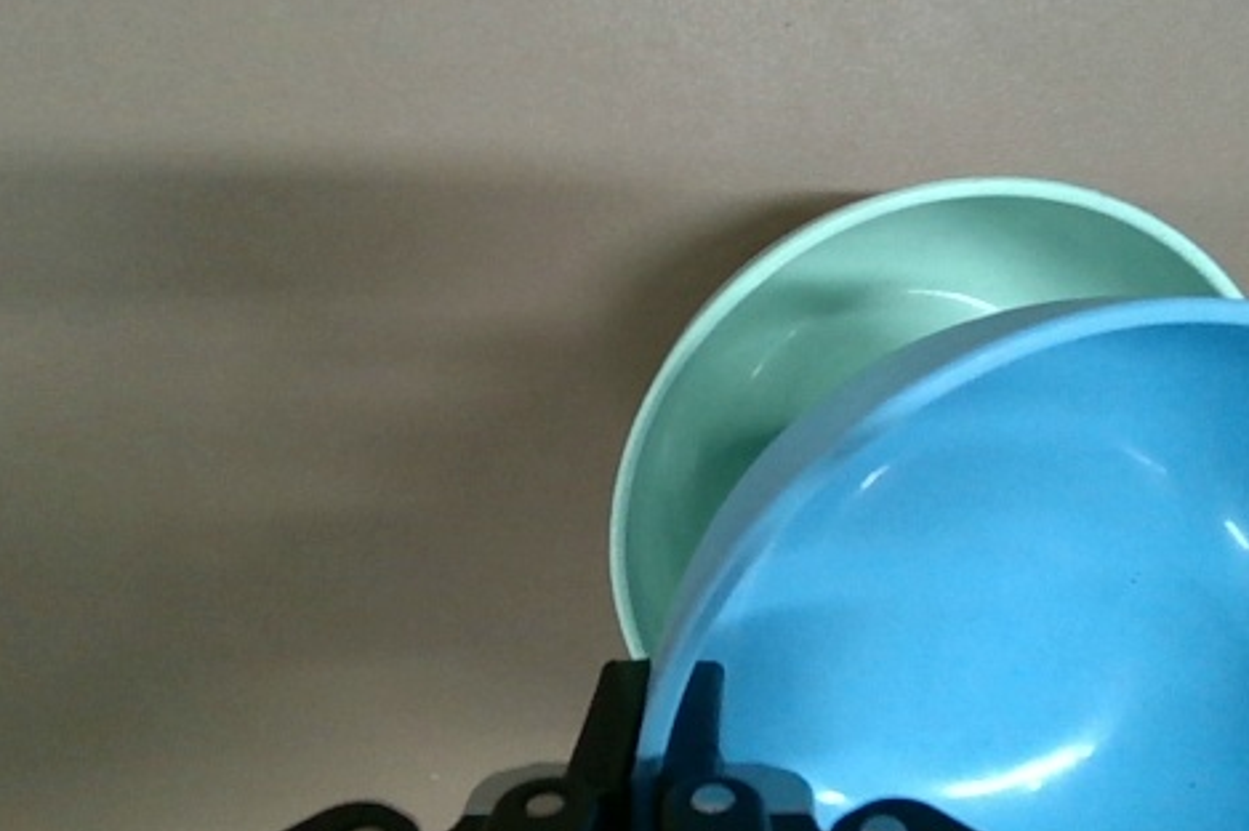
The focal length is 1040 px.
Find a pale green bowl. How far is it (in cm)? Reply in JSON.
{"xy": [773, 400], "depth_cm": 21.6}
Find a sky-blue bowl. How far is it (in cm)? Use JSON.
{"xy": [1146, 637], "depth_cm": 16.2}
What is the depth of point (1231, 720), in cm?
15.9
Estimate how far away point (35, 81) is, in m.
0.20
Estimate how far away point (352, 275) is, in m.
0.22
